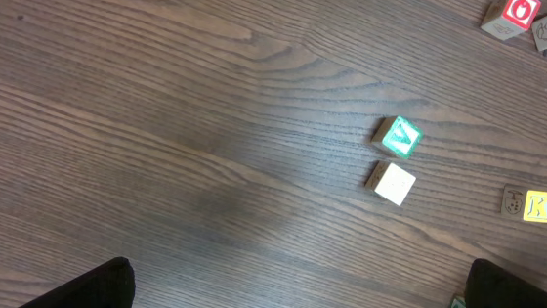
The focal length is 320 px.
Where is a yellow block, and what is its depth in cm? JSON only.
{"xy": [540, 198], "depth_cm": 30.3}
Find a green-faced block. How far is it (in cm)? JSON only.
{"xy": [397, 138], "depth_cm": 28.6}
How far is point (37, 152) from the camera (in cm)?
28.6
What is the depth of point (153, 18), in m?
0.29
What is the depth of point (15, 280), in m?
0.29
